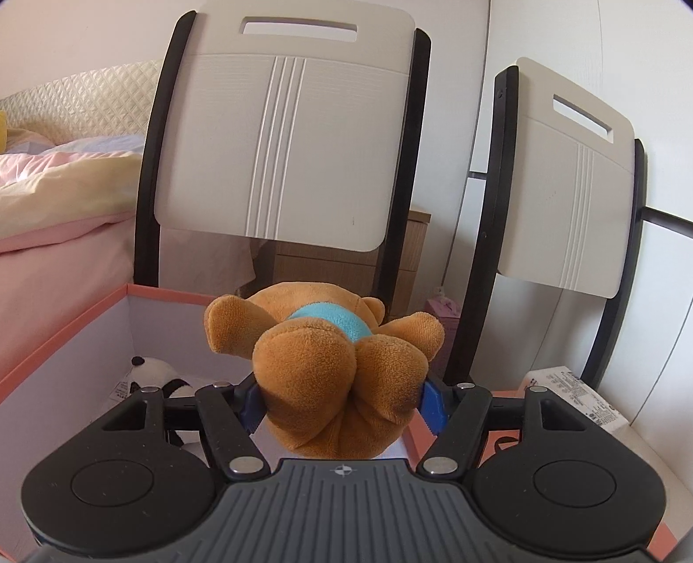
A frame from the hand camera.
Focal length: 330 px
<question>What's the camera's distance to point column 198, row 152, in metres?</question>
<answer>Point column 198, row 152 sits about 0.345m away.</answer>
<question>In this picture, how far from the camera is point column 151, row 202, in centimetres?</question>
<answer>About 34.7cm from the camera.</answer>
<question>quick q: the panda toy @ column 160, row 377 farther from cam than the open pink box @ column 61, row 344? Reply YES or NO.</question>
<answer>YES</answer>
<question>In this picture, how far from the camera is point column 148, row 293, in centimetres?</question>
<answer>33.6cm or so.</answer>
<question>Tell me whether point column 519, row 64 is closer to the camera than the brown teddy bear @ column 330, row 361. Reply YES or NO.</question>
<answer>NO</answer>
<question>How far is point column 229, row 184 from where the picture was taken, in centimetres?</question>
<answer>Its depth is about 35.8cm.</answer>
